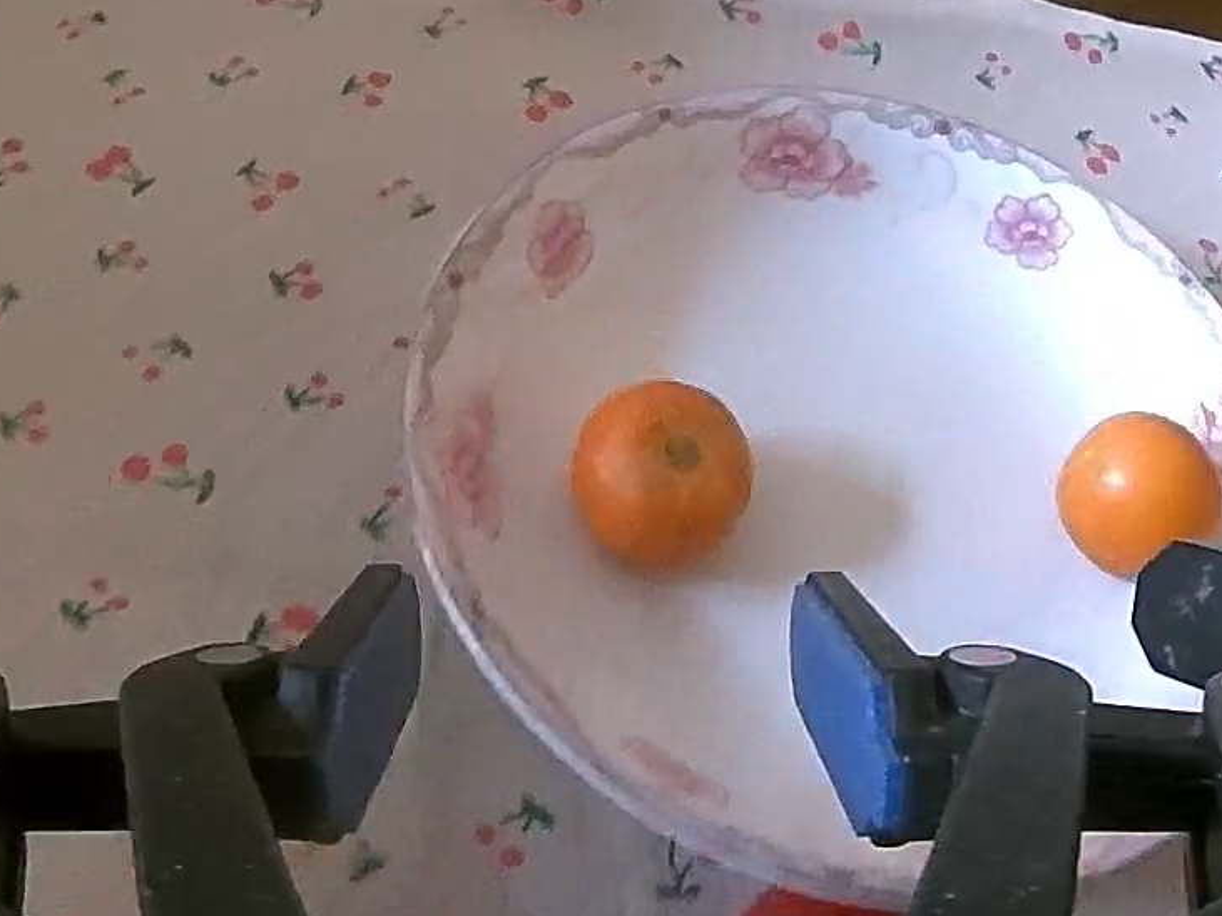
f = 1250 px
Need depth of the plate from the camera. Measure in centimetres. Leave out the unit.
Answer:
28.2
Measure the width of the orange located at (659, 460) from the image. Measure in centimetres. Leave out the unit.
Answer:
3.3
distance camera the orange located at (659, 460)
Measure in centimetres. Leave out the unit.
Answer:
22.4
